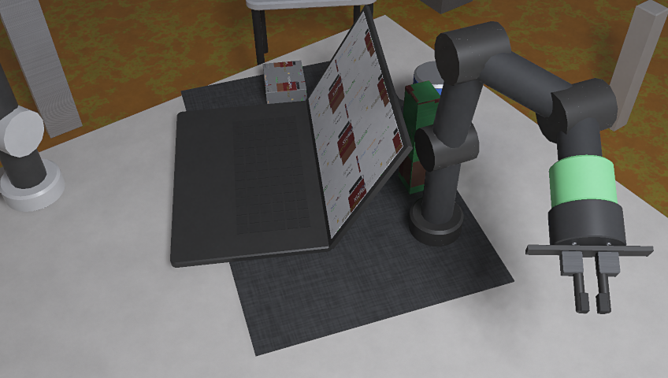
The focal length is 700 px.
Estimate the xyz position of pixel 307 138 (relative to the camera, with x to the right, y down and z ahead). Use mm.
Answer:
(-45, -86, 1196)

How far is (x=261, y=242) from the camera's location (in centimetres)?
103.6

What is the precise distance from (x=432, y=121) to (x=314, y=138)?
0.797 ft

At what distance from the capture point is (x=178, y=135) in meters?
1.207

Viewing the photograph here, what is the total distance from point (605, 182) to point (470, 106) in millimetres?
192

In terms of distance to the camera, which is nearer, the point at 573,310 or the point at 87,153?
the point at 573,310

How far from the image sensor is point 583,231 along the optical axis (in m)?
0.710

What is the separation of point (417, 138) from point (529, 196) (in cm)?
27.3

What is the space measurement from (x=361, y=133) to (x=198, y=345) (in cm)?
37.9

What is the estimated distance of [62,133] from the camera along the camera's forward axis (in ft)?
8.305

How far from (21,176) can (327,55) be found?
618mm

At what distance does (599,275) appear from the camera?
2.377 feet

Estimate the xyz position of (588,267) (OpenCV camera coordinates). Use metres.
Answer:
(0.369, 0.114, 1.015)

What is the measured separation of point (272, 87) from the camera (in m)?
1.272

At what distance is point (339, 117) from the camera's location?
3.659 feet

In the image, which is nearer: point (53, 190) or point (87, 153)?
point (53, 190)

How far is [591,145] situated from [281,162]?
0.539 metres

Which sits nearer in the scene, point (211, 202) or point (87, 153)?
point (211, 202)

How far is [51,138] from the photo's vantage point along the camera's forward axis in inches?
99.13

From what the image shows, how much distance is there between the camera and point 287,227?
105.4cm

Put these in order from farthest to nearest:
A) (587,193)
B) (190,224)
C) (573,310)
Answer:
(190,224), (573,310), (587,193)

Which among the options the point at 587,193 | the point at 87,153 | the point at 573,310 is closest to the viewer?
the point at 587,193

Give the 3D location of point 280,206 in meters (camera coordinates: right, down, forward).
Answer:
(-0.083, 0.028, 1.085)
